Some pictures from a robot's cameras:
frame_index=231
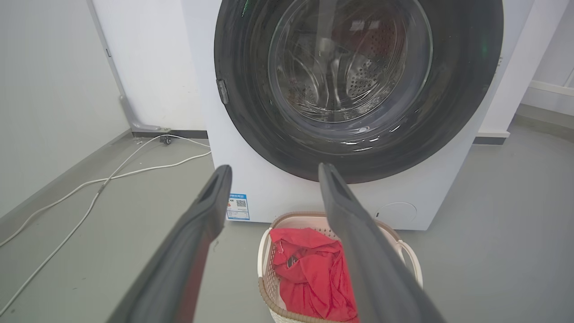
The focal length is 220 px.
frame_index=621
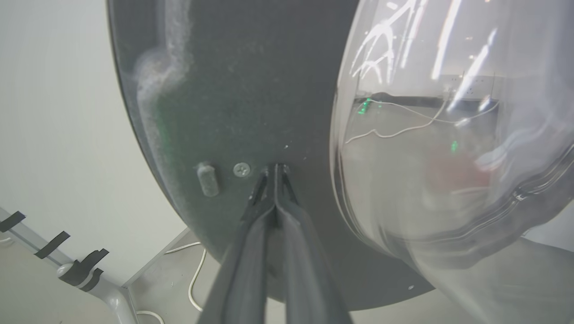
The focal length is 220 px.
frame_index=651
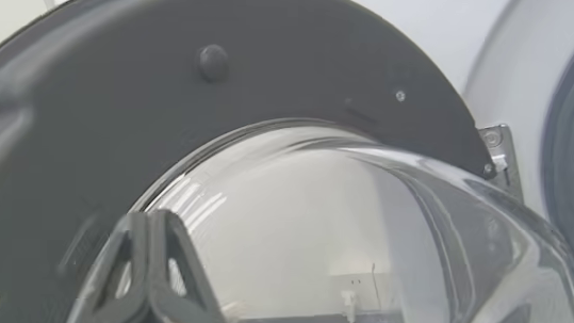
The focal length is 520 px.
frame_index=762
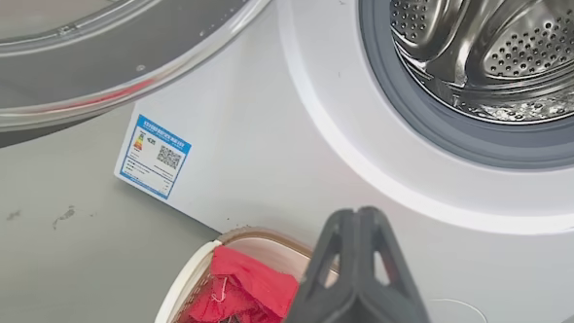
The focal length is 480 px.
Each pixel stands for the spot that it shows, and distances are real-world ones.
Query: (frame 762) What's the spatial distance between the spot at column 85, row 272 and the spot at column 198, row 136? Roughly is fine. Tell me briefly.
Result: Approximately 20 centimeters.
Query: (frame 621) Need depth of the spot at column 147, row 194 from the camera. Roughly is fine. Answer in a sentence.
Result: The spot at column 147, row 194 sits about 52 centimeters away.
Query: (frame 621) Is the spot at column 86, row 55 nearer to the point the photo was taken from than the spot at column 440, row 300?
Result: Yes.
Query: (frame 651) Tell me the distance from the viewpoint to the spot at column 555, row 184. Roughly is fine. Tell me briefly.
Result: Close to 47 centimeters.
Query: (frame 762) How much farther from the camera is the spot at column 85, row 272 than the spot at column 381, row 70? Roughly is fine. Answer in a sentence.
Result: The spot at column 85, row 272 sits 11 centimeters further back.
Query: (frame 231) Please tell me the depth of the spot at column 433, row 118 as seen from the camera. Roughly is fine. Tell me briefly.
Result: Maybe 42 centimeters.
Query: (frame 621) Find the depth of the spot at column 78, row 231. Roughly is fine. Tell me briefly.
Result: 45 centimeters, roughly.
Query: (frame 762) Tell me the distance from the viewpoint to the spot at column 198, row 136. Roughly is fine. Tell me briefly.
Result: Estimated at 59 centimeters.
